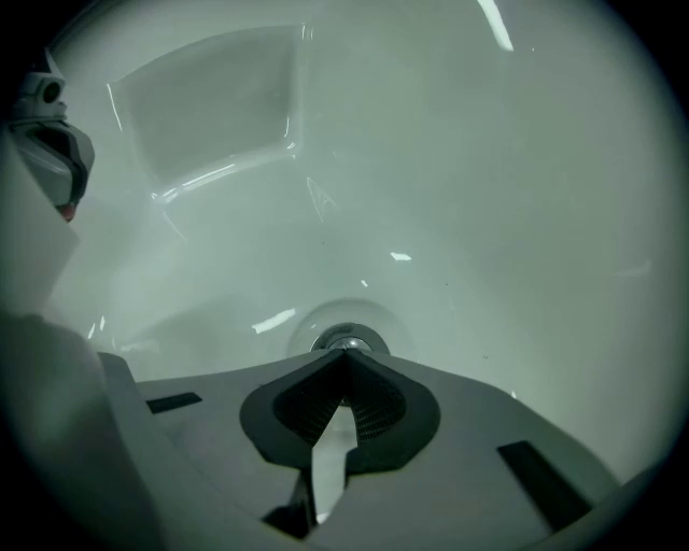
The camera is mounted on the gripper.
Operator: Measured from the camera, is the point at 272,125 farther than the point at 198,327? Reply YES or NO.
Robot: YES
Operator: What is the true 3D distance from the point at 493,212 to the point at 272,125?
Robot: approx. 0.600 m
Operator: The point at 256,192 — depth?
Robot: approx. 0.374 m
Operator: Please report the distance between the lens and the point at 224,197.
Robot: approx. 0.359 m
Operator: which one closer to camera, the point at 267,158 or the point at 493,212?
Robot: the point at 493,212
